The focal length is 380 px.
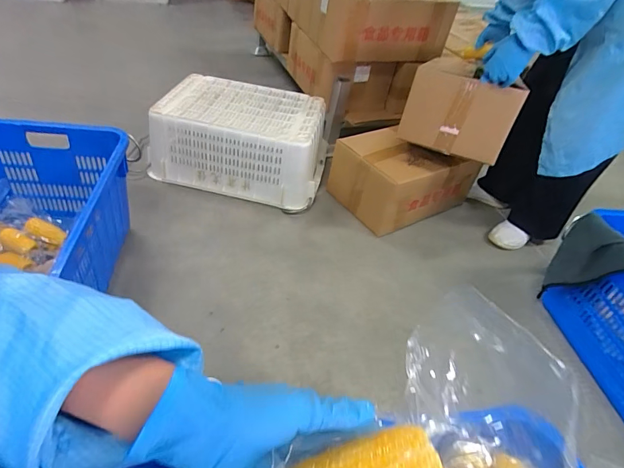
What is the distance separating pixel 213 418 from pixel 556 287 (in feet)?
3.58

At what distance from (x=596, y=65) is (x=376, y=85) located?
29.33 inches

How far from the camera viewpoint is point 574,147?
114.8 cm

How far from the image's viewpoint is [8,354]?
0.25 metres

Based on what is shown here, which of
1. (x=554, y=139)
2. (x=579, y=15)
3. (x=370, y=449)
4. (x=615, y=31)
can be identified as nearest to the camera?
(x=370, y=449)

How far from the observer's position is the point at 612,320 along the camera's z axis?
96.3cm

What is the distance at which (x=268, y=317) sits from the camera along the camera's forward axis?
989 mm

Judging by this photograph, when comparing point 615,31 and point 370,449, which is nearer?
point 370,449

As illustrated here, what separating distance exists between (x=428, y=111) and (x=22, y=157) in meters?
1.14

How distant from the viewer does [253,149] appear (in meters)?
1.22

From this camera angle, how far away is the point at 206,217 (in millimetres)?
1227

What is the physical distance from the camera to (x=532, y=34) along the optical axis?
939 mm

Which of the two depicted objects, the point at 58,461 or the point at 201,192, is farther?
the point at 201,192

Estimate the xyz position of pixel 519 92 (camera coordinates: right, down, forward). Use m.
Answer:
(0.532, -0.367, 1.042)

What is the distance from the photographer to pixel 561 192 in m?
1.37

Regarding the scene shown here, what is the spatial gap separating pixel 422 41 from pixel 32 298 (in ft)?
5.09

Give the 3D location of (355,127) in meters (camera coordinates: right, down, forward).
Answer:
(0.172, -0.438, 1.591)

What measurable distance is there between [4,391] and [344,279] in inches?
35.82

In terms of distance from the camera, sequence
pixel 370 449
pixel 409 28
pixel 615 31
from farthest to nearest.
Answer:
pixel 409 28 → pixel 615 31 → pixel 370 449

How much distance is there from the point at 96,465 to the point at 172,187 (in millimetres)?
1183

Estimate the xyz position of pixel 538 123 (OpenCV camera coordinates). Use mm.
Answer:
(744, -368, 1340)

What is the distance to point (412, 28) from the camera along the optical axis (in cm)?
142.8

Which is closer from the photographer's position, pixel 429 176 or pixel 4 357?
pixel 4 357
